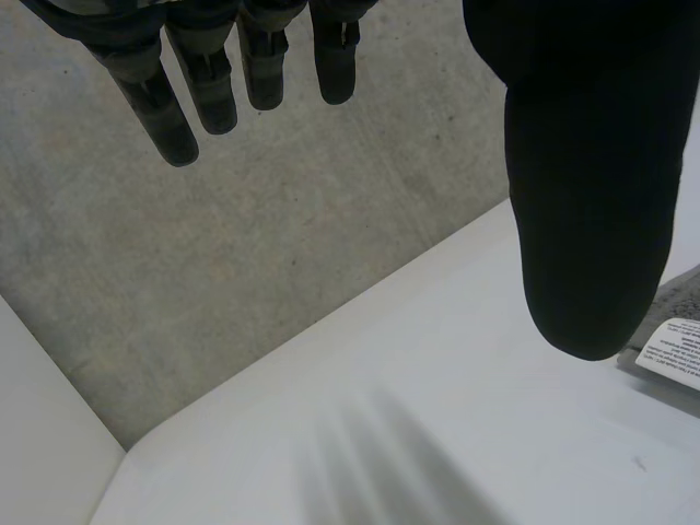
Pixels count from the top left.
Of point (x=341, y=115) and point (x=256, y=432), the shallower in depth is point (x=256, y=432).
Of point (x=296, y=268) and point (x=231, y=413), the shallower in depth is point (x=231, y=413).
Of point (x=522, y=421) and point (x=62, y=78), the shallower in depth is point (x=522, y=421).
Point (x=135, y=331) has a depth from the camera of 0.626 m.
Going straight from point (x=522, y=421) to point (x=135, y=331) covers 0.558 m.
